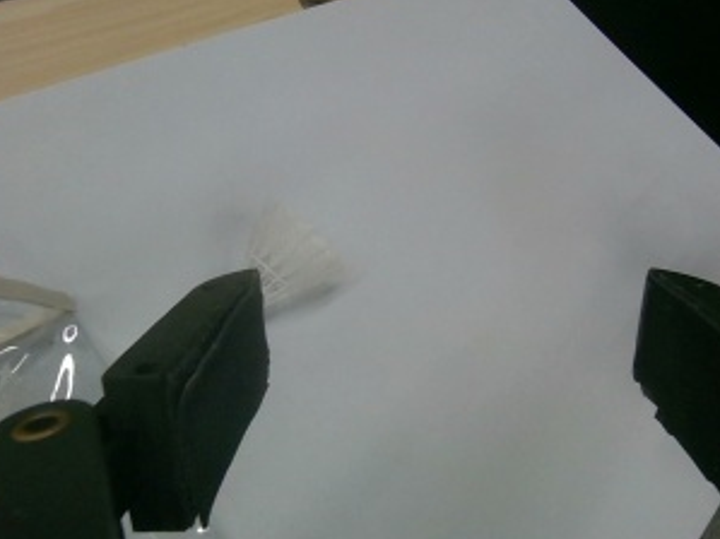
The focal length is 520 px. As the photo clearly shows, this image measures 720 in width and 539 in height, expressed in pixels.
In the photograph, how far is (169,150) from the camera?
0.356 meters

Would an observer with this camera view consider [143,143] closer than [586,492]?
No

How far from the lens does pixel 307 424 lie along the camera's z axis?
1.005 feet

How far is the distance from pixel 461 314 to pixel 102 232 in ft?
0.765

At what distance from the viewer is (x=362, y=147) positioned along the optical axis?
0.397 m

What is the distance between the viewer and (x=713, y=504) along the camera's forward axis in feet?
1.137

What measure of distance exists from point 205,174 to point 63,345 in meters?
0.135

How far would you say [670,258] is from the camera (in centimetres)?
42.9

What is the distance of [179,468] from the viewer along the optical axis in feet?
0.210

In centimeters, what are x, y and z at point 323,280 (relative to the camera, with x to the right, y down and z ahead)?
(-2.3, 0.7, 34.2)

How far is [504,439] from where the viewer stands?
1.085ft

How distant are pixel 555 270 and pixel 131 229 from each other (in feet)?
0.979

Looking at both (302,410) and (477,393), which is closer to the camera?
(302,410)

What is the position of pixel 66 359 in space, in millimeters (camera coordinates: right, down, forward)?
(-156, 48, 290)

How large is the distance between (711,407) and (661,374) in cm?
1.1

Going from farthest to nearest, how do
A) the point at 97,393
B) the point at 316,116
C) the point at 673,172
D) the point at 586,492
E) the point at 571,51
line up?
the point at 571,51 → the point at 673,172 → the point at 316,116 → the point at 586,492 → the point at 97,393

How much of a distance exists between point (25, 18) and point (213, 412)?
1.447 feet

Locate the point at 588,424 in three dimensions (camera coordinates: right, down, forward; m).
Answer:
(0.158, 0.107, 0.349)

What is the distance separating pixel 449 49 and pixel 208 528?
0.416m

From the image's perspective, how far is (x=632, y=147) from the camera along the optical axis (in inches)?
18.66

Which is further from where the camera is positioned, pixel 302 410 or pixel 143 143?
pixel 143 143

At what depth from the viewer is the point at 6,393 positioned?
0.276m

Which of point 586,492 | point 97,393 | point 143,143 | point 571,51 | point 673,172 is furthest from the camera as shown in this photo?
point 571,51
